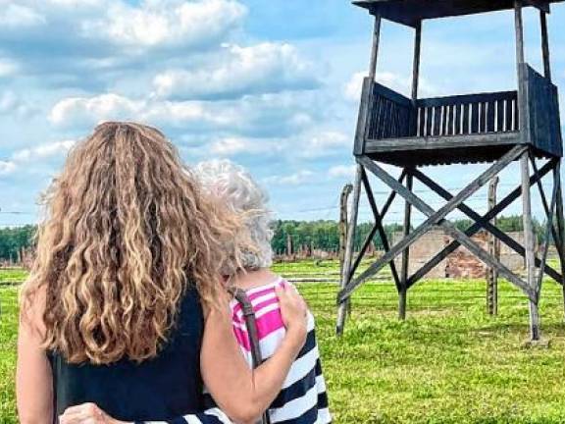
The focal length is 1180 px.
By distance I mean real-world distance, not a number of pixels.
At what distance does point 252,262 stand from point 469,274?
40.4 m

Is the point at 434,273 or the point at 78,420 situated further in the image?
the point at 434,273

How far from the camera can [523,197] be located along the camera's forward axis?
16.4 meters

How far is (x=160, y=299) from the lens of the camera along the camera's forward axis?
310 cm

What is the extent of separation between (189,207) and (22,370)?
0.66 metres

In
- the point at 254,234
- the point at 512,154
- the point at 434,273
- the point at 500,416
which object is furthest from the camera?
the point at 434,273

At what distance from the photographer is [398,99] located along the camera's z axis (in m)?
18.0

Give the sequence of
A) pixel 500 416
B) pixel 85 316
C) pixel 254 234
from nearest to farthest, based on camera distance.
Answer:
pixel 85 316 < pixel 254 234 < pixel 500 416

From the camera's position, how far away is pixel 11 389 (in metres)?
10.8

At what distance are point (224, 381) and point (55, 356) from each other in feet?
1.55

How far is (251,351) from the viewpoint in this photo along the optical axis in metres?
3.64

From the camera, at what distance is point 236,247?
3515mm

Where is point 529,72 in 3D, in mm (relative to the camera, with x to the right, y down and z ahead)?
(3467, -1965, 16650)

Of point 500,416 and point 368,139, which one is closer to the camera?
point 500,416

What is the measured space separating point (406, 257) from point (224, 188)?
1628cm

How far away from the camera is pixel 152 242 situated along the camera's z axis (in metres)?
3.15

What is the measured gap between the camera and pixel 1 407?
380 inches

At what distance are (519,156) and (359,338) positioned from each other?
10.8 ft

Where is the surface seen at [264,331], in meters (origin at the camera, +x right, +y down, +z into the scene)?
(-0.06, 0.37, 3.70)

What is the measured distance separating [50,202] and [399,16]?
15.2 metres

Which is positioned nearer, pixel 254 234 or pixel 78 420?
pixel 78 420

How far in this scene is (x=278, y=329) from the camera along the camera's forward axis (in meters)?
3.72

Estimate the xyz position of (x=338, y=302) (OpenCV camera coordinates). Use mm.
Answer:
(786, 1266, 16450)
